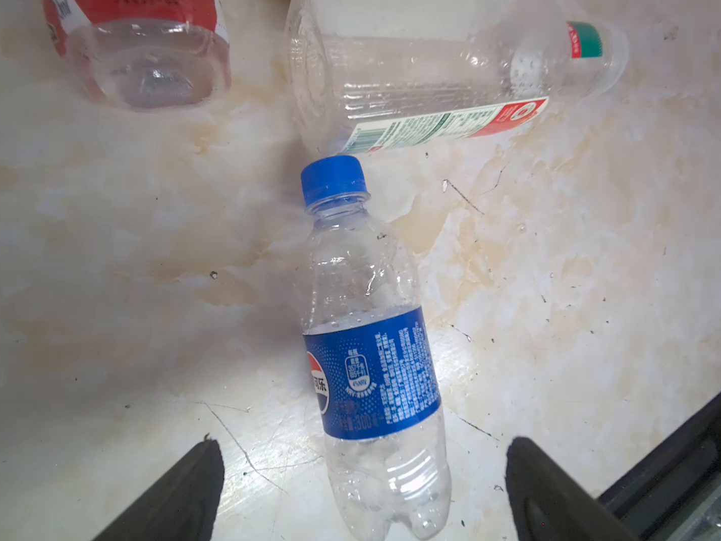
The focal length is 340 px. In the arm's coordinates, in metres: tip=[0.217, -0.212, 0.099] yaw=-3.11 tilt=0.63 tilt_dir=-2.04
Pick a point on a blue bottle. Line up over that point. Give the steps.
Blue bottle: pixel (372, 378)
Going straight down, the gripper lands at: (320, 408)
Offset right in the picture ≈ 0.016 m
Offset up in the picture ≈ 0.014 m
Picture right, in the arm's axes = (cos(yaw), sin(yaw)) = (cos(-3.11), sin(-3.11)) = (-1.000, -0.032)
Picture up, in the arm's axes = (-sin(yaw), cos(yaw)) = (0.032, -1.000)
Move = offset right × picture right + offset up × picture up = 0.016 × (-1.000, -0.032) + 0.014 × (0.032, -1.000) = (-0.016, -0.015) m
Target = tip + move = (0.217, -0.212) + (-0.016, -0.015) = (0.201, -0.227) m
Distance to move = √((-0.016)² + (-0.015)²) = 0.022 m
Lined up before the move (within 0.02 m)? 0.022 ≥ 0.02, so no
